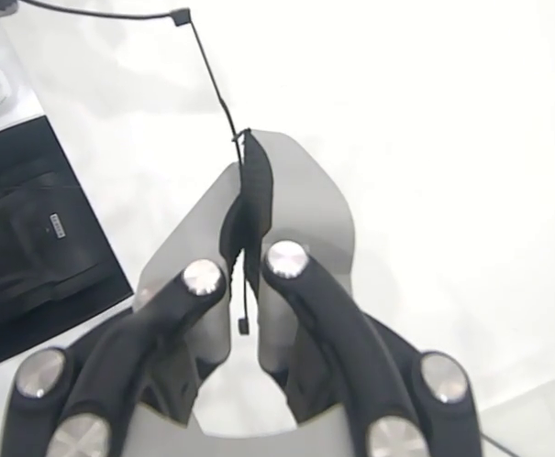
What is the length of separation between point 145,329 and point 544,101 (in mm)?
256

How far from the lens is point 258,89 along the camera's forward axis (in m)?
0.237

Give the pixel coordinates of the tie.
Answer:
(212, 71)

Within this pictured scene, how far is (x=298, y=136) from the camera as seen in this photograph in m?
0.242

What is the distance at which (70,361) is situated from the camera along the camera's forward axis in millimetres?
77

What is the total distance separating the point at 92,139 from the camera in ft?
0.797

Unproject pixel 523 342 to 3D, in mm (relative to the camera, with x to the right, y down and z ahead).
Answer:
(140, 62, 260)

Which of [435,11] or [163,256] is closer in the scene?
[163,256]

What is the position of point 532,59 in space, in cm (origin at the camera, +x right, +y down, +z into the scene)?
(14.4, -9.8, 23.3)

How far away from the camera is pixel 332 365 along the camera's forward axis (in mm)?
71

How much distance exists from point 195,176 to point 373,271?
4.68 inches

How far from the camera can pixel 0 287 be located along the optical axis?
68.0cm

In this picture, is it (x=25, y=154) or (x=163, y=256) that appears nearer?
(x=163, y=256)

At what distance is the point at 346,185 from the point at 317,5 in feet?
0.351

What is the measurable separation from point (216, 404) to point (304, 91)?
19.6 cm

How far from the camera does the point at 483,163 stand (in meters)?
0.244

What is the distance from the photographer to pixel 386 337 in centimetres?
8.1

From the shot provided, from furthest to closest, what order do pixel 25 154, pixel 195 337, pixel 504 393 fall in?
1. pixel 25 154
2. pixel 504 393
3. pixel 195 337
